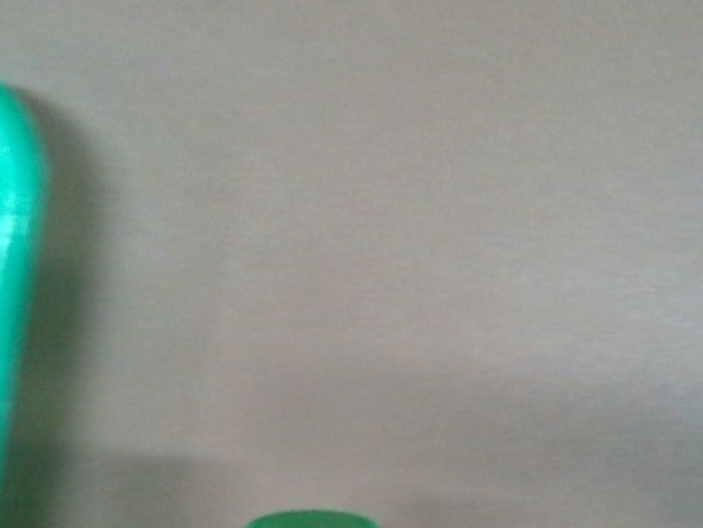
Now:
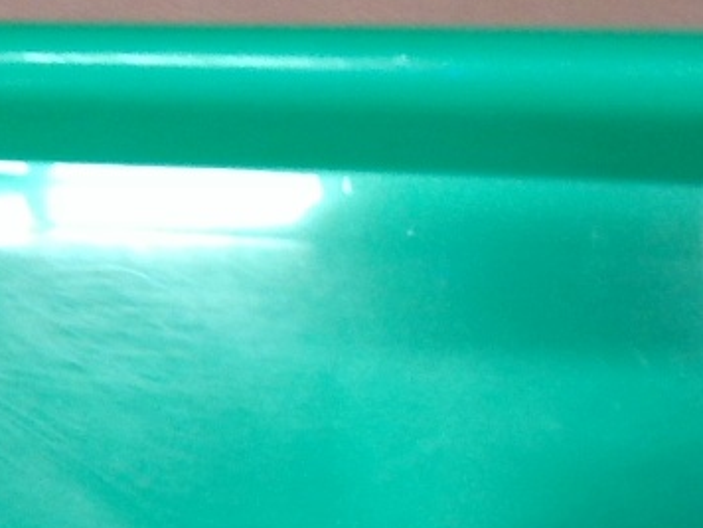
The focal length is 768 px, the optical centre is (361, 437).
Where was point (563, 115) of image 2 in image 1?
out of view
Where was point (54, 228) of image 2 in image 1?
out of view
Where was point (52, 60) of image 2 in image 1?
out of view
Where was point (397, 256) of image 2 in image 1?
out of view
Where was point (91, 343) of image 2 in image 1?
out of view
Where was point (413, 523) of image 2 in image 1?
out of view
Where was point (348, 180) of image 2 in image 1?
out of view
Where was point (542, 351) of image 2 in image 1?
out of view
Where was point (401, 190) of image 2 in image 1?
out of view
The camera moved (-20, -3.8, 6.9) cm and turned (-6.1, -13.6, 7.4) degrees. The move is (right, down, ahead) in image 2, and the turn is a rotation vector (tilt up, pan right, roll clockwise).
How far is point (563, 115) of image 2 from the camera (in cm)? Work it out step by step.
In image 1: out of view, so can't triangulate
Depth by eye ≈ 12.7 cm
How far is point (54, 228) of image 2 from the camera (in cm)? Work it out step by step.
In image 1: out of view, so can't triangulate
Depth by eye ≈ 16.1 cm
